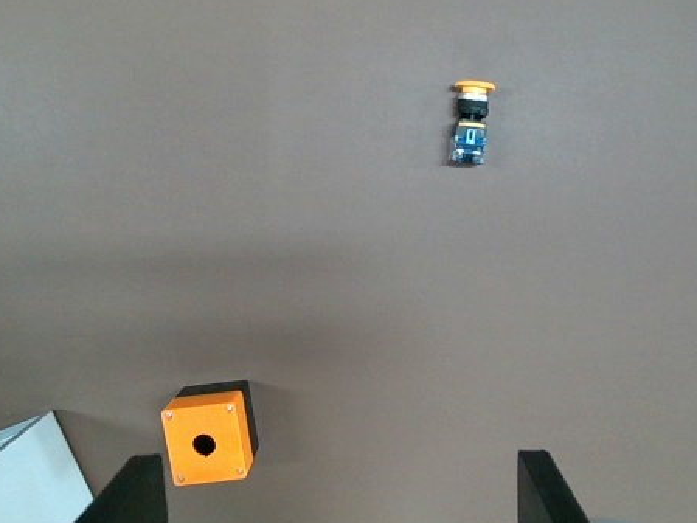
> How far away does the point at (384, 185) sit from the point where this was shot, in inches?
~23.6 inches
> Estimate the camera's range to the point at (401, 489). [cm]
~65.3 centimeters
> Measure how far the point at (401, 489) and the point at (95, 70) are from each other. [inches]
~21.1 inches
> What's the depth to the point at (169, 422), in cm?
~58.7 centimeters
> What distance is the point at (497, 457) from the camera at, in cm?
~64.1 centimeters
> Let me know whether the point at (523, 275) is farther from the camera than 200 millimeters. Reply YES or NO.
YES
